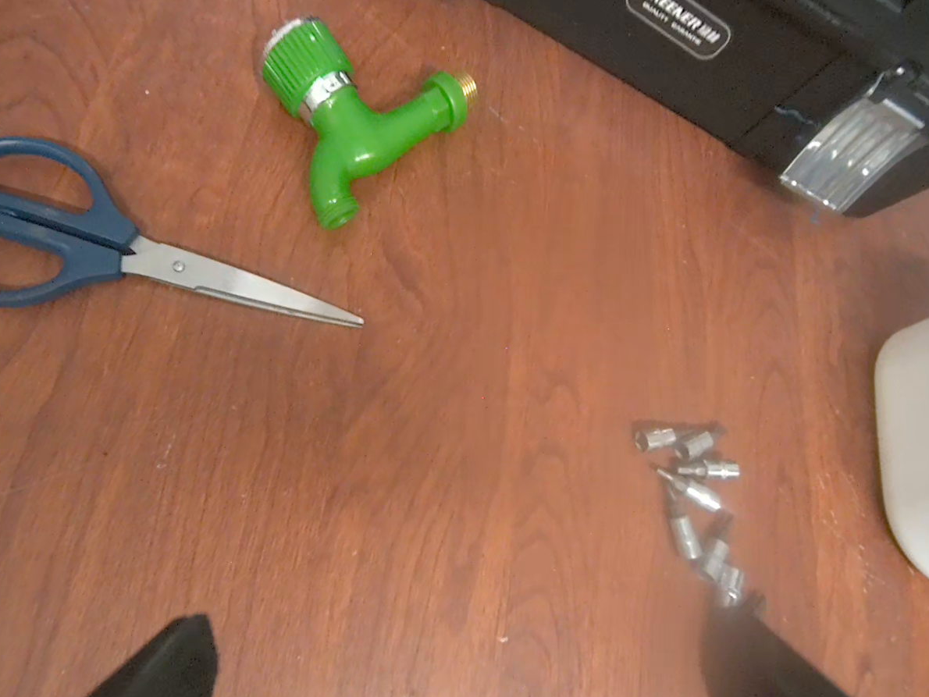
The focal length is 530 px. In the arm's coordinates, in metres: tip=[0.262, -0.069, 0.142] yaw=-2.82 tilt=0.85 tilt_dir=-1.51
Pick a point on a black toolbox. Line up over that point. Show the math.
Black toolbox: pixel (889, 16)
Going straight down, the gripper lands at: (372, 574)
Error right in the image ≈ 0.211 m
Error up in the image ≈ 0.224 m
Image right, in the arm's axes = (cos(yaw), sin(yaw)) = (cos(-2.82), sin(-2.82)) = (-0.949, -0.316)
Image up, in the arm's axes = (-sin(yaw), cos(yaw)) = (0.316, -0.949)
Move = error right × image right + error up × image up = 0.211 × (-0.949, -0.316) + 0.224 × (0.316, -0.949) = (-0.129, -0.279) m
New position = tip + move = (0.262, -0.069) + (-0.129, -0.279) = (0.133, -0.348) m
Length of the move = √((-0.129)² + (-0.279)²) = 0.307 m
Lined up to begin with (within 0.02 m)? 0.307 ≥ 0.02, so no
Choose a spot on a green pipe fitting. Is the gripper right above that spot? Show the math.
Green pipe fitting: pixel (306, 65)
Going straight down, the gripper lands at: (372, 574)
Error right in the image ≈ -0.045 m
Error up in the image ≈ 0.200 m
Image right, in the arm's axes = (cos(yaw), sin(yaw)) = (cos(-2.82), sin(-2.82)) = (-0.949, -0.316)
Image up, in the arm's axes = (-sin(yaw), cos(yaw)) = (0.316, -0.949)
Move = error right × image right + error up × image up = -0.045 × (-0.949, -0.316) + 0.200 × (0.316, -0.949) = (0.106, -0.176) m
New position = tip + move = (0.262, -0.069) + (0.106, -0.176) = (0.368, -0.245) m
Length of the move = √(0.106² + (-0.176)²) = 0.205 m
Lined up (within 0.02 m)? 0.205 ≥ 0.02, so no
